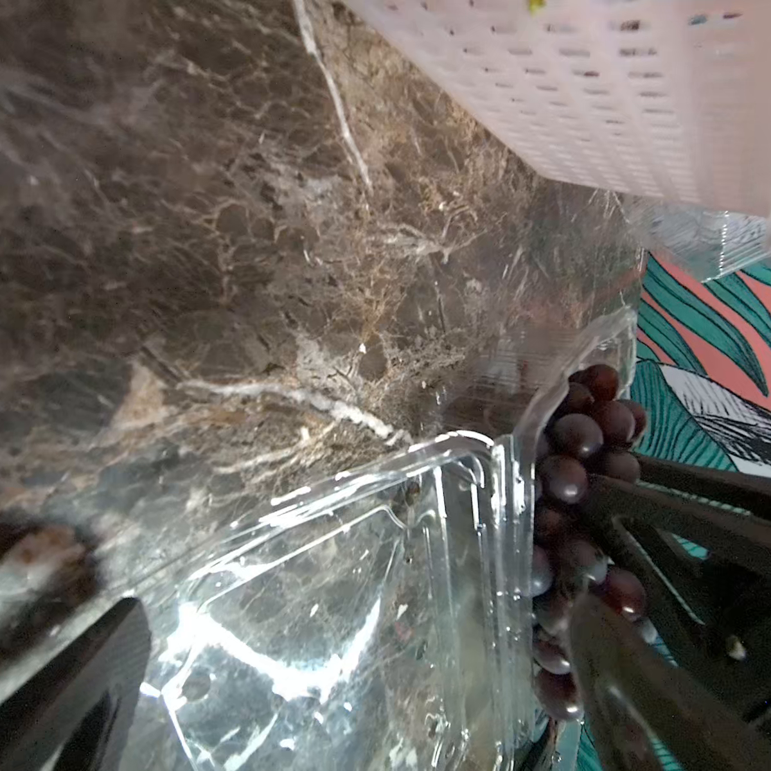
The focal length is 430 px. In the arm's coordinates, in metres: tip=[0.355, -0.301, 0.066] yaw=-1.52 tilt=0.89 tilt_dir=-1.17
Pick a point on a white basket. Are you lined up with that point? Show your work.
White basket: at (674, 100)
Spot straight below the gripper: (230, 538)
Offset right in the picture ≈ 0.072 m
Offset up in the picture ≈ 0.107 m
Picture right, in the arm's axes = (cos(yaw), sin(yaw)) = (cos(-1.52), sin(-1.52)) = (0.051, -0.999)
Picture up, in the arm's axes = (-sin(yaw), cos(yaw)) = (0.999, 0.051)
Move = offset right × picture right + offset up × picture up = 0.072 × (0.051, -0.999) + 0.107 × (0.999, 0.051) = (0.111, -0.066) m
New position = tip + move = (0.355, -0.301) + (0.111, -0.066) = (0.466, -0.367) m
Distance to move = √(0.111² + (-0.066)²) = 0.129 m
Lined up (within 0.02 m)? 0.129 ≥ 0.02, so no
